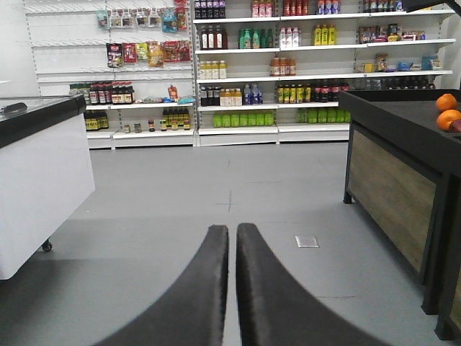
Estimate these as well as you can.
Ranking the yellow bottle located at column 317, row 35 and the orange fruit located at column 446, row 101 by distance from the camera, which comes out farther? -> yellow bottle
